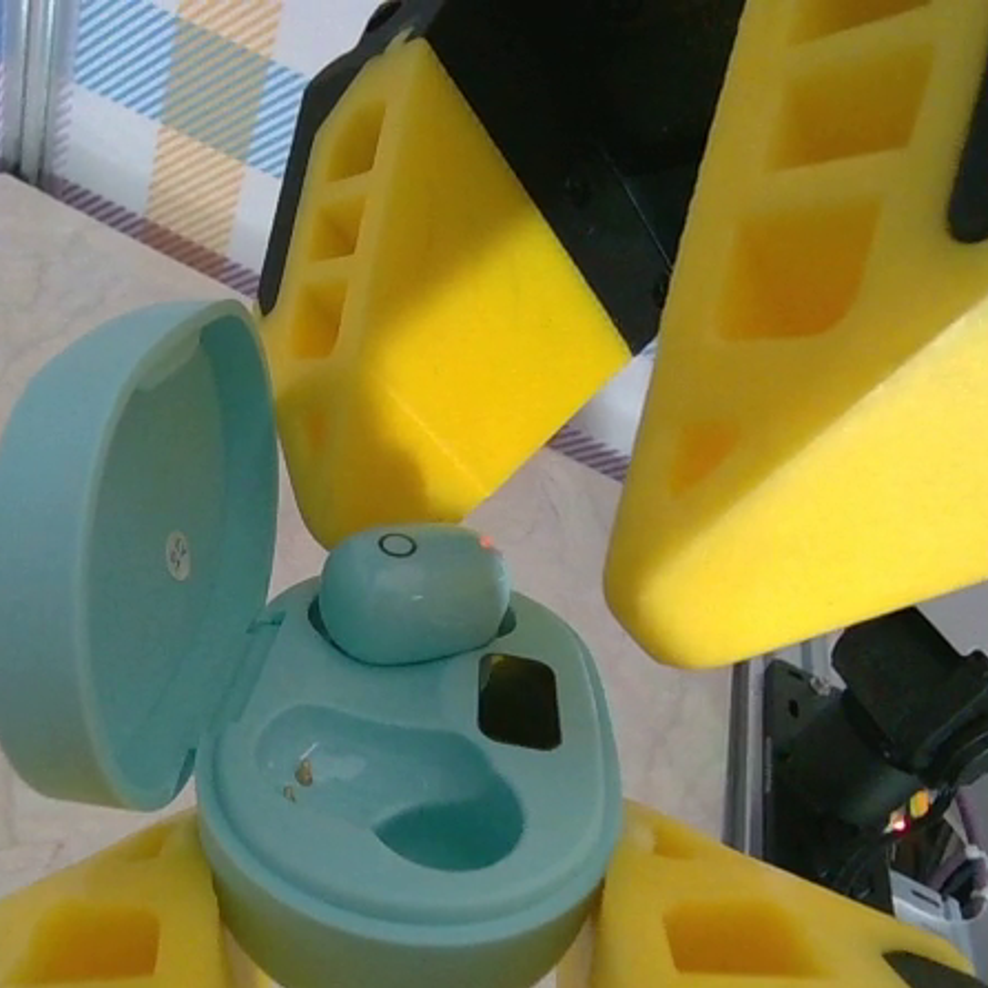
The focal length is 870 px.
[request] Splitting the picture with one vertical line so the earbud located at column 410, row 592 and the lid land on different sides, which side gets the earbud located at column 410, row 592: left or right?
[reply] right
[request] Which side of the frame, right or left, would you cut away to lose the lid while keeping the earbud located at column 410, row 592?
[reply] left
